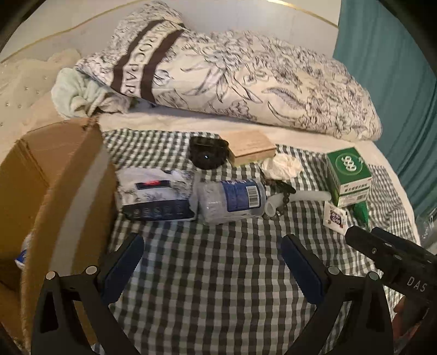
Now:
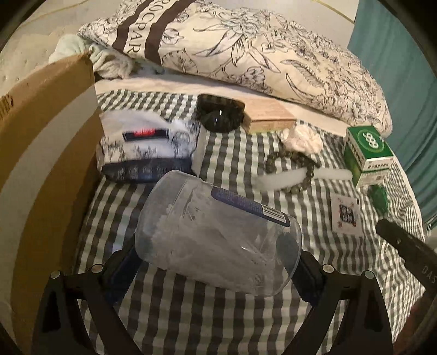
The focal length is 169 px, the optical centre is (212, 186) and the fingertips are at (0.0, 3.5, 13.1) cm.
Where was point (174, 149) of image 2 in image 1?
[175, 194]
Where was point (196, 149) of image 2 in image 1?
[192, 193]
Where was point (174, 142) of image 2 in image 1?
[175, 188]
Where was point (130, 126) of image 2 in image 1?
[140, 178]
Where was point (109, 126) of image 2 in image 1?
[124, 178]
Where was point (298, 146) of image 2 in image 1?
[276, 175]
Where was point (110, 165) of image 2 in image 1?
[127, 206]
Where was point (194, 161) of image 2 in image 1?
[191, 203]
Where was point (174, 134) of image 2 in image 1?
[174, 183]
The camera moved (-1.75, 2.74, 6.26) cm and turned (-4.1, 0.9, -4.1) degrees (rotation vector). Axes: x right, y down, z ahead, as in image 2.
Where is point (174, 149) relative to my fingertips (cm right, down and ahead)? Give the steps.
Same point in image 1: (175, 194)
Lens distortion: small
Without the rotation = (175, 194) rotated by (4.1, -0.9, 4.1) degrees = (172, 179)
Parallax in y = 179 − 149 = 30 px
Pixels from centre = 179 − 186 = -7 px
Depth = (focal length × move down − pixels from centre × move ahead) / parallax = (169 × 2.74 − (-7) × 6.26) / 30 = (463.06 − (-43.82)) / 30 = 506.88 / 30 = 16.9 cm
Right of the camera ≈ -4.0 cm
Down from the camera ≈ -3.9 cm
From the fingertips = (right, down, depth) − fingertips = (-4.0, -3.9, 16.9) − (0.0, 3.5, 13.1) = (-4.0, -7.4, 3.8) cm
Would the fingertips close on that exact spot? no
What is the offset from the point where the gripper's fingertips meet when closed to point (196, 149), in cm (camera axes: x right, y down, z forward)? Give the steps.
Same point in image 1: (192, 193)
Lens distortion: small
Without the rotation = (192, 193) rotated by (4.1, -0.9, 4.1) degrees = (189, 179)
Parallax in y = 179 − 149 = 30 px
Pixels from centre = 179 − 186 = -7 px
Depth = (focal length × move down − pixels from centre × move ahead) / parallax = (169 × 2.74 − (-7) × 6.26) / 30 = (463.06 − (-43.82)) / 30 = 506.88 / 30 = 16.9 cm
Right of the camera ≈ -1.6 cm
Down from the camera ≈ -3.9 cm
From the fingertips = (right, down, depth) − fingertips = (-1.6, -3.9, 16.9) − (0.0, 3.5, 13.1) = (-1.6, -7.4, 3.8) cm
Would the fingertips close on that exact spot? no
